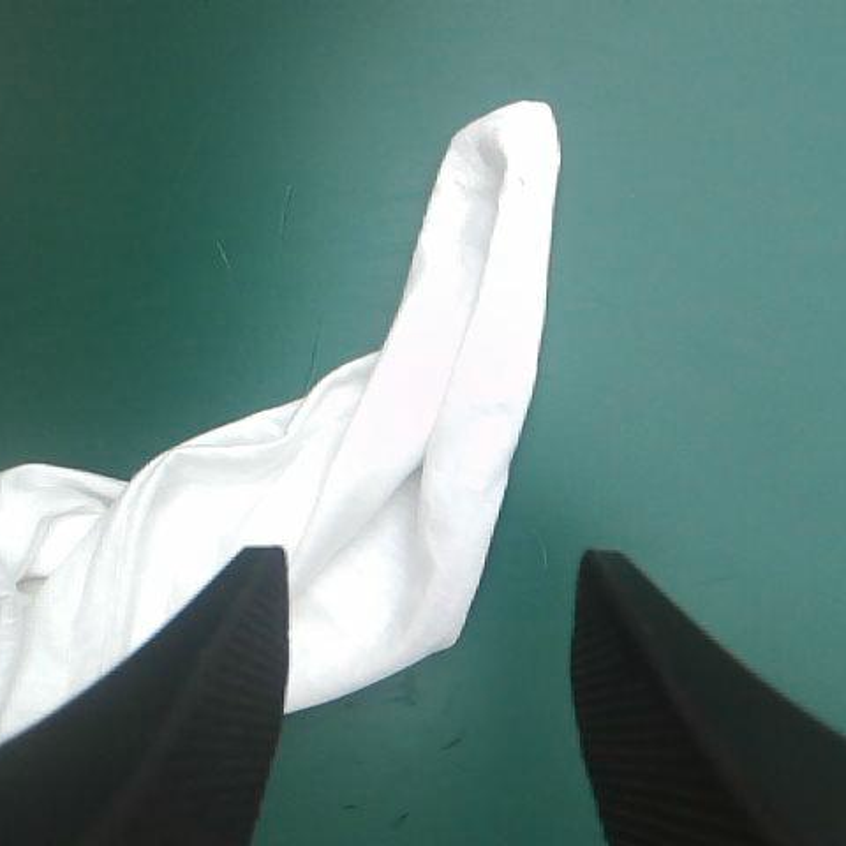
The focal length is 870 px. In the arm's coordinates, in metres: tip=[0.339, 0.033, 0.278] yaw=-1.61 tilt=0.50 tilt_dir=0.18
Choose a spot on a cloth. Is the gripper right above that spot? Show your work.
Cloth: pixel (6, 591)
Where the gripper would land: (486, 540)
Gap right in the picture ~ -0.179 m
Gap up in the picture ~ -0.022 m
Picture right, in the arm's axes = (cos(yaw), sin(yaw)) = (cos(-1.61), sin(-1.61)) = (-0.039, -0.999)
Picture up, in the arm's axes = (-sin(yaw), cos(yaw)) = (0.999, -0.039)
Move = gap right * picture right + gap up * picture up = -0.179 * (-0.039, -0.999) + (-0.022) * (0.999, -0.039) = (-0.015, 0.180) m
Target = tip + move = (0.339, 0.033) + (-0.015, 0.180) = (0.324, 0.213) m
Length of the move = sqrt((-0.015)**2 + 0.180**2) = 0.181 m
Lined up (within 0.02 m)? 0.181 >= 0.02, so no
